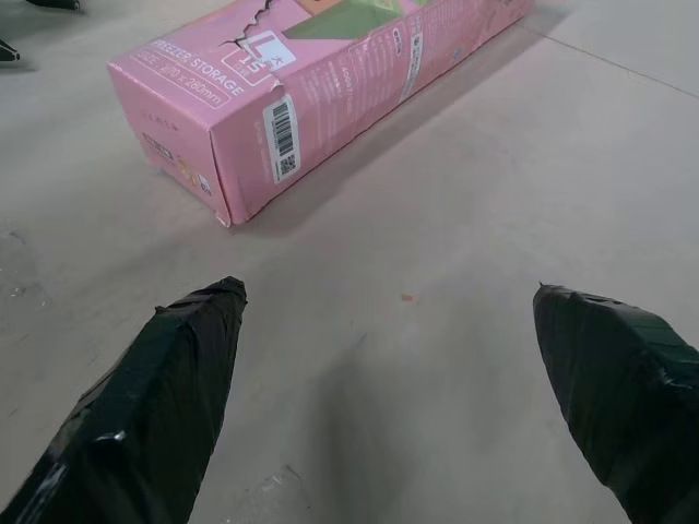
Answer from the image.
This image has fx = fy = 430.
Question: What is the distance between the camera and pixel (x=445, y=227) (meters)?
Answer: About 0.174 m.

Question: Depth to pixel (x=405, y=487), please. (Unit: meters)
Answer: About 0.115 m.

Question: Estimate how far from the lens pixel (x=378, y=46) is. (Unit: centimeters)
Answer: About 18.2 cm.

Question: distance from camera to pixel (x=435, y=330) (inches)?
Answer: About 5.7 in.

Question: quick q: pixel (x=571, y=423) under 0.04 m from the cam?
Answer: No.

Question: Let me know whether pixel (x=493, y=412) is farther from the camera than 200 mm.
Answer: No.

